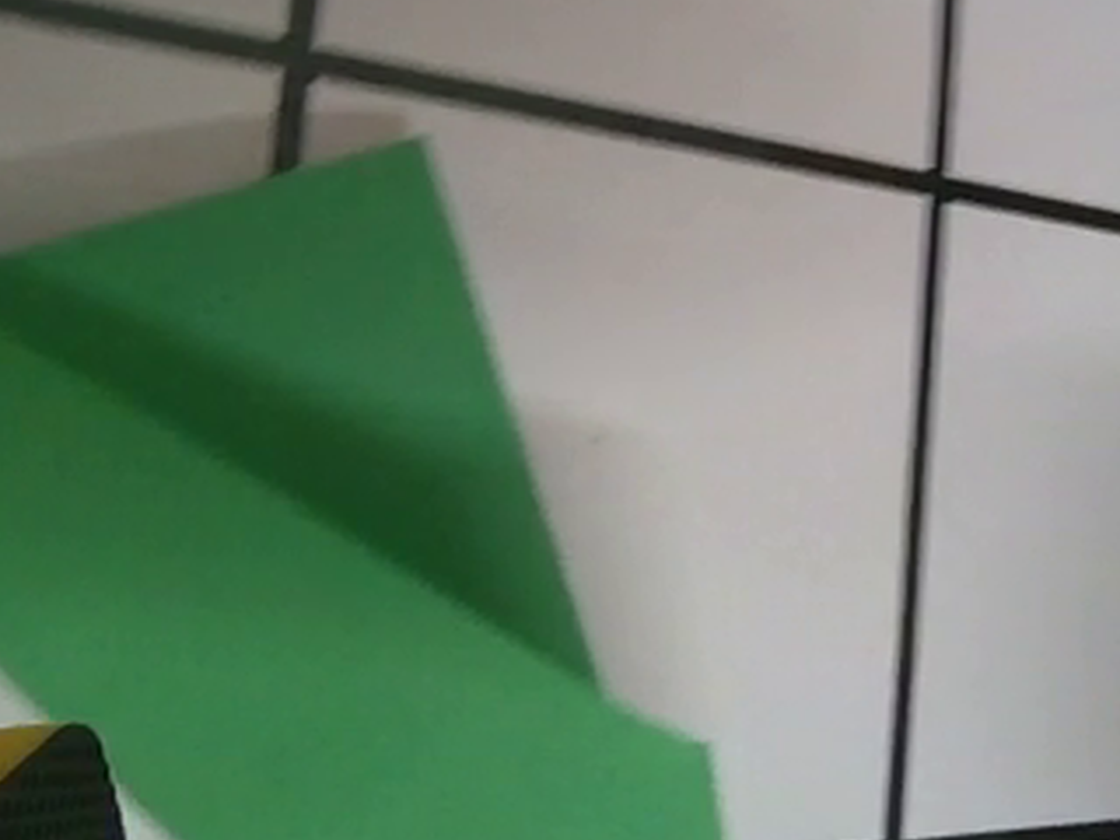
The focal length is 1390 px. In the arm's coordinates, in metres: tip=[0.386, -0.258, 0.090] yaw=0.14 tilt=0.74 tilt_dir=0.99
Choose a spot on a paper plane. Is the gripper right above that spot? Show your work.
Paper plane: at (222, 596)
Spot straight below the gripper: (299, 621)
Gap right in the picture ~ -0.009 m
Gap up in the picture ~ 0.003 m
Picture right, in the arm's axes = (cos(yaw), sin(yaw)) = (cos(0.14), sin(0.14)) = (0.990, 0.140)
Picture up, in the arm's axes = (-sin(yaw), cos(yaw)) = (-0.140, 0.990)
Move = gap right * picture right + gap up * picture up = -0.009 * (0.990, 0.140) + 0.003 * (-0.140, 0.990) = (-0.009, 0.002) m
Target = tip + move = (0.386, -0.258) + (-0.009, 0.002) = (0.377, -0.256) m
Length of the move = sqrt((-0.009)**2 + 0.002**2) = 0.009 m
Lined up (within 0.02 m)? 0.009 < 0.02, so yes
